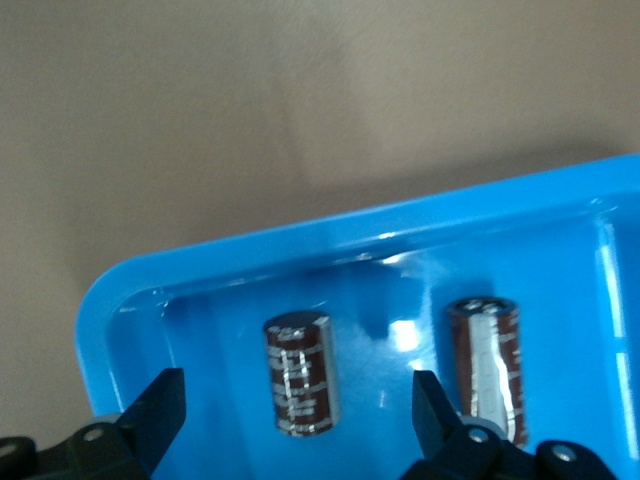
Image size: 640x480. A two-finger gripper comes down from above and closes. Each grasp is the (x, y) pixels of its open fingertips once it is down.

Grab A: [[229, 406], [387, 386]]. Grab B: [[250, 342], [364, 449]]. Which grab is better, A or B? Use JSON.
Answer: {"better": "A", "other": "slips"}

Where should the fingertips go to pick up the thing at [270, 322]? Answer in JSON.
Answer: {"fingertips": [[248, 368], [359, 358]]}

